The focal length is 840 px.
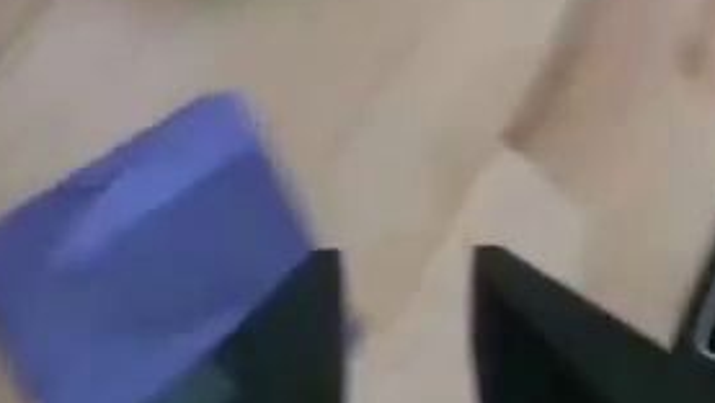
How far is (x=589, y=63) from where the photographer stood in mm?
276

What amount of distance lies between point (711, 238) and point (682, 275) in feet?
0.064

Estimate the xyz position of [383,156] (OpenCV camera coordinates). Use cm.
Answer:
(0.7, -1.3, 23.5)

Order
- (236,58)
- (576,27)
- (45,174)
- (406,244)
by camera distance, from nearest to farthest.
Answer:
(45,174)
(236,58)
(406,244)
(576,27)

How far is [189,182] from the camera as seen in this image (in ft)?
0.683

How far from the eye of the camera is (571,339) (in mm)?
79

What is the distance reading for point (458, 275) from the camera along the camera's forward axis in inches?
9.63

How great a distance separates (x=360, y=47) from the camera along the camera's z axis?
9.24 inches

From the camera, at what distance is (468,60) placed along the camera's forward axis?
0.827 feet

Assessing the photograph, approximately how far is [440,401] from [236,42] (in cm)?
11.4

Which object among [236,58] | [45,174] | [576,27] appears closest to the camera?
[45,174]

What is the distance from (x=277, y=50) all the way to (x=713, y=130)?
0.560ft

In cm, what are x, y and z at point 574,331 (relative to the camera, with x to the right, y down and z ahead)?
(2.1, 1.2, 8.1)

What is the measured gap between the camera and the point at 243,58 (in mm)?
217

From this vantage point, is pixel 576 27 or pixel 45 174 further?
pixel 576 27

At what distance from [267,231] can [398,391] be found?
0.058 meters

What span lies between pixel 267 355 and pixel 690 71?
0.869ft

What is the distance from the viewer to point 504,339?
9.2 centimetres

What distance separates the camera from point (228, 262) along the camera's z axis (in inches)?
8.33

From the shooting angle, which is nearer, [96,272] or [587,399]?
[587,399]

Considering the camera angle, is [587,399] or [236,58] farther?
[236,58]

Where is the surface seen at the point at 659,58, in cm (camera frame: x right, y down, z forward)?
(10.6, -5.1, 29.2)

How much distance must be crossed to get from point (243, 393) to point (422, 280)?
17.3 centimetres
